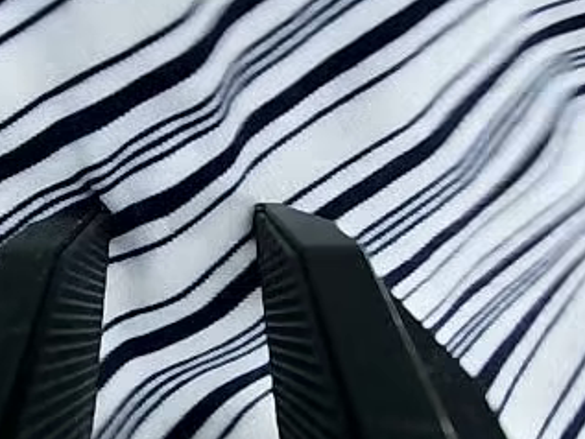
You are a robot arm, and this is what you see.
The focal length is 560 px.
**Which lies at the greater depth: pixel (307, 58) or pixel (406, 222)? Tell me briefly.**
It would be pixel (406, 222).

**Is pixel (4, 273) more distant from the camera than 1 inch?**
yes

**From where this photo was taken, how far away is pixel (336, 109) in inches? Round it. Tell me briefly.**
Close to 5 inches.

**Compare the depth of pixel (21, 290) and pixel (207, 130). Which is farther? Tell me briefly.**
Pixel (207, 130), it's more distant.

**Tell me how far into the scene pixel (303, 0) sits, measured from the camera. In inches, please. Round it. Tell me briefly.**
Pixel (303, 0) sits about 4 inches away.

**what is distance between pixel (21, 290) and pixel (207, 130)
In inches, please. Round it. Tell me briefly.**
approx 2 inches

